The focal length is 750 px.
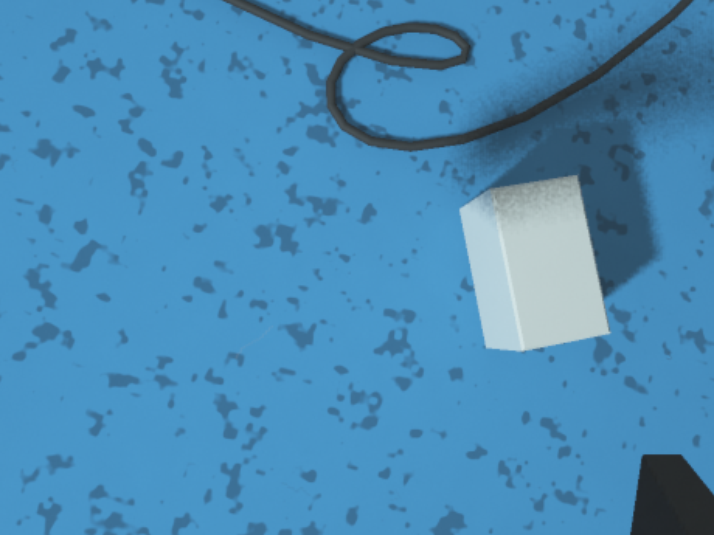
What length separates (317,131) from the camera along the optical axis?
27.3 centimetres

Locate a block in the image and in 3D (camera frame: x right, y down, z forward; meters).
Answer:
(534,265), at (0.056, 0.000, 0.233)

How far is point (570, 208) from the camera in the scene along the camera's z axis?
0.235 metres

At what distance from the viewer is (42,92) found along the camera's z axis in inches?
10.39

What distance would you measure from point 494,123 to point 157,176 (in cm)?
12.4

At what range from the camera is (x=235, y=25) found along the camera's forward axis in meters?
0.273

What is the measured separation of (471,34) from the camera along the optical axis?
11.09 inches

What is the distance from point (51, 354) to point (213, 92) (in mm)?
106

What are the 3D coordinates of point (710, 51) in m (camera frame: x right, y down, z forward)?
(0.143, -0.087, 0.292)

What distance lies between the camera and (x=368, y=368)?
0.268 meters

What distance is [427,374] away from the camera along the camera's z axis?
27.0cm

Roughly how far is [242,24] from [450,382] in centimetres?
15.1

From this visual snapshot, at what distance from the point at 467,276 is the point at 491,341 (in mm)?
26

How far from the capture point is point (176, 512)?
0.845ft

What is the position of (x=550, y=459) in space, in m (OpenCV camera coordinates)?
(0.070, 0.070, 0.272)
